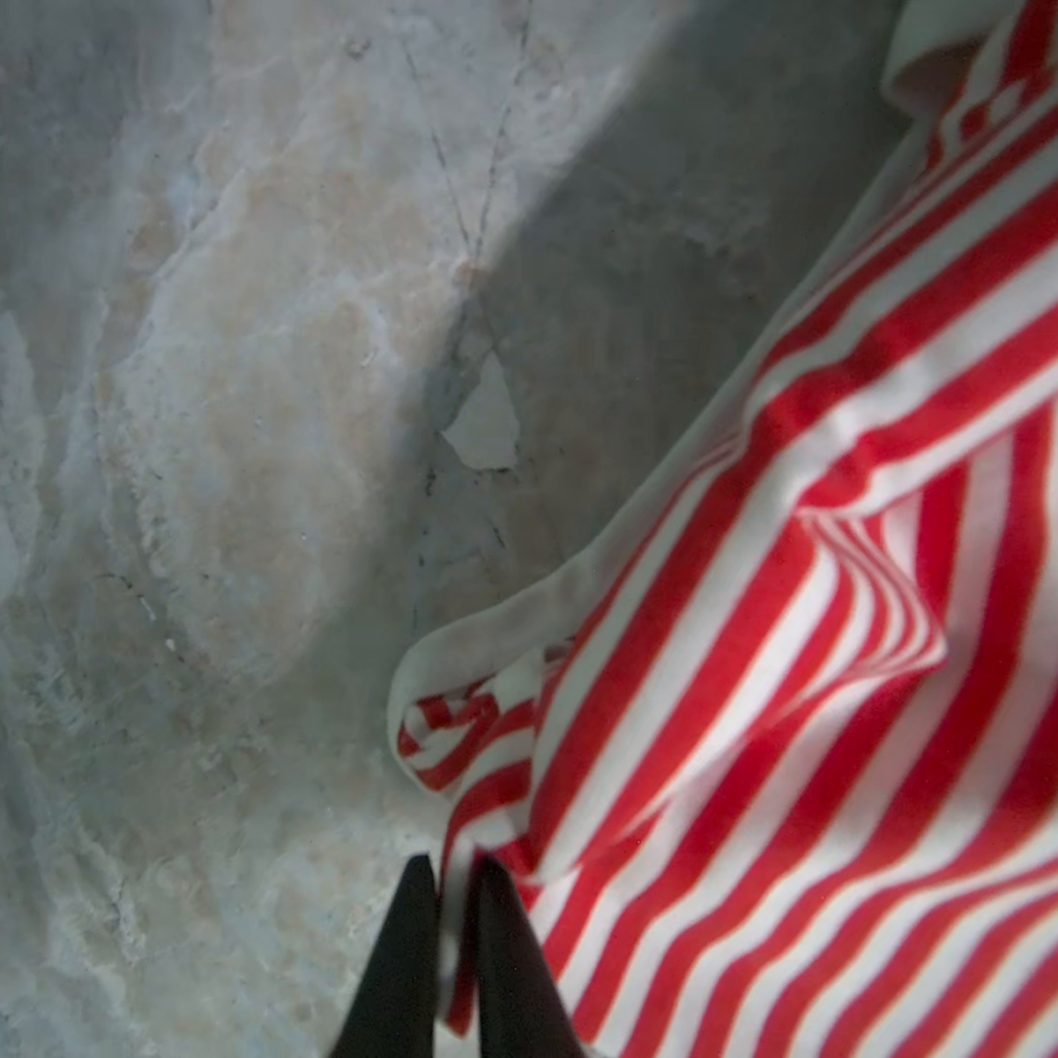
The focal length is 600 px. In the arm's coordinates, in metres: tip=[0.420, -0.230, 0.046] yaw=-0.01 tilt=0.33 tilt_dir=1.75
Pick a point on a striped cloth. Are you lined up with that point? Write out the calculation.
Striped cloth: at (781, 861)
Going straight down, the gripper lands at: (452, 800)
Offset right in the picture ≈ 0.061 m
Offset up in the picture ≈ -0.006 m
Picture right, in the arm's axes = (cos(yaw), sin(yaw)) = (cos(-0.01), sin(-0.01)) = (1.000, -0.010)
Picture up, in the arm's axes = (-sin(yaw), cos(yaw)) = (0.010, 1.000)
Move = offset right * picture right + offset up * picture up = 0.061 * (1.000, -0.010) + (-0.006) * (0.010, 1.000) = (0.061, -0.007) m
Target = tip + move = (0.420, -0.230) + (0.061, -0.007) = (0.481, -0.237) m
Distance to move = sqrt(0.061^2 + (-0.007)^2) = 0.061 m
Lined up (within 0.02 m)? 0.061 >= 0.02, so no
